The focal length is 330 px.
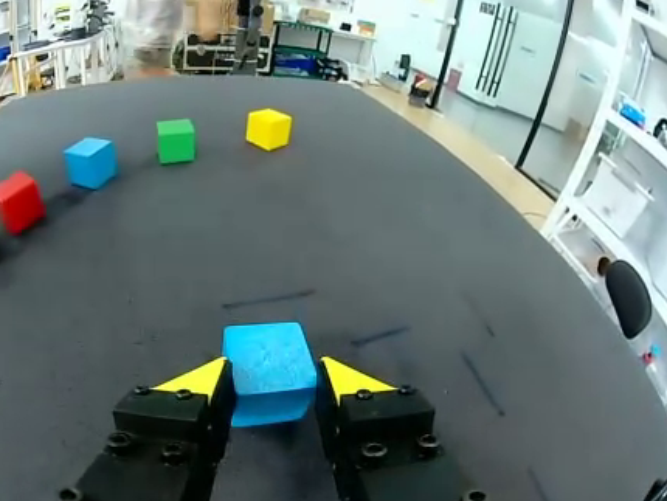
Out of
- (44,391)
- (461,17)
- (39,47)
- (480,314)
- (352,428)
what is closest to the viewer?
(352,428)

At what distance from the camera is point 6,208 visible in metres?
0.129

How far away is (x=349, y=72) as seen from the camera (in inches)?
156.21

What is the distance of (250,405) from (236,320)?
0.061 metres

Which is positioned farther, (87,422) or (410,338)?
(410,338)

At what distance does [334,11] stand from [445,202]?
4483mm

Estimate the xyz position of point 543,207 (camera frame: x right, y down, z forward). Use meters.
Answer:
(1.968, -0.381, 2.568)

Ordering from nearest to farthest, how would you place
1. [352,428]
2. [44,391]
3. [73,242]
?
[352,428] < [44,391] < [73,242]

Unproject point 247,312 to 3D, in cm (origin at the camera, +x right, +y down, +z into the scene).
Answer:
(-4.2, 3.1, 15.8)

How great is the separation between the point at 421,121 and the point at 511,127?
3.538ft

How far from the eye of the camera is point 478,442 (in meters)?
0.129

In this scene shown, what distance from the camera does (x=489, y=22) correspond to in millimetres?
2870

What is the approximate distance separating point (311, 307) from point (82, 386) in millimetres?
120

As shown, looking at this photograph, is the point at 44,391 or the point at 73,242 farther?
the point at 73,242

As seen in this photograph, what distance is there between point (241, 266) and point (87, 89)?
0.466 meters

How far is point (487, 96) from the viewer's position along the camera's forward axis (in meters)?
3.293

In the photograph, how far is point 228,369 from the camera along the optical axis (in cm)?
9.6

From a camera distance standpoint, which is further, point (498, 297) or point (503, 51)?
point (503, 51)

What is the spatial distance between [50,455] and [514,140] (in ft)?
13.066

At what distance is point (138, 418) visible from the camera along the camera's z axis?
59 mm

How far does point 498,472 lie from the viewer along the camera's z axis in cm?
11.7

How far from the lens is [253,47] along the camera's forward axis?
6.579 feet

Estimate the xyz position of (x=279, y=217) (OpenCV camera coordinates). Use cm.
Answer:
(-3.7, -2.2, 22.2)
